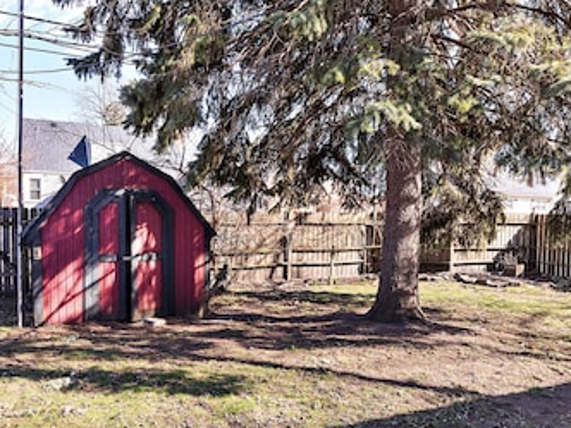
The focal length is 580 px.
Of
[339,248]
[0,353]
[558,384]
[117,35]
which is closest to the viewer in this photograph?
[558,384]

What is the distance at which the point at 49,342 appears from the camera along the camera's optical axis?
7.42 meters

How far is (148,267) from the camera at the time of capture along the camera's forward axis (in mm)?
9203

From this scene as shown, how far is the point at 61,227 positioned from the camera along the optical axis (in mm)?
8549

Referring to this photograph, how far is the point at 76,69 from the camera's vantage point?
8802 mm

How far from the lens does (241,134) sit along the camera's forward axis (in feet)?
27.1

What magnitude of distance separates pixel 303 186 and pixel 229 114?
2.22 meters

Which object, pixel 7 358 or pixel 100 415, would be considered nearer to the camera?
pixel 100 415

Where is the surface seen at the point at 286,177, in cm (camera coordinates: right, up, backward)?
(1, 54, -897)

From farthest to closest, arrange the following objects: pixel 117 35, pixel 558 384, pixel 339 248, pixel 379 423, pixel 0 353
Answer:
pixel 339 248 → pixel 117 35 → pixel 0 353 → pixel 558 384 → pixel 379 423

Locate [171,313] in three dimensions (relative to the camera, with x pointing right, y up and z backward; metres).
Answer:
(-1.85, -1.62, -9.39)

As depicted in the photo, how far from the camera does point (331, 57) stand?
21.6ft

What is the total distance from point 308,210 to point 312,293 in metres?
2.43

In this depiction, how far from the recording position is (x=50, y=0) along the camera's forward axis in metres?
8.76

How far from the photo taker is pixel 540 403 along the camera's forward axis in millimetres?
5194

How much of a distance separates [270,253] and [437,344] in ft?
21.5

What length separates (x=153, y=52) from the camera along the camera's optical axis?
777 centimetres

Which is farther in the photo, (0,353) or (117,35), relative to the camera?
(117,35)

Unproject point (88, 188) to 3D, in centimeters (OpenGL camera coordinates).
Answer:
(-293, 38, -876)

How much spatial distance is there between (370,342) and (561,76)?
3.75 m

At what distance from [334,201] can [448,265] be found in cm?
379

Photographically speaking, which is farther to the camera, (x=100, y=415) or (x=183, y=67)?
(x=183, y=67)

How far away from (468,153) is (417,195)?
104cm
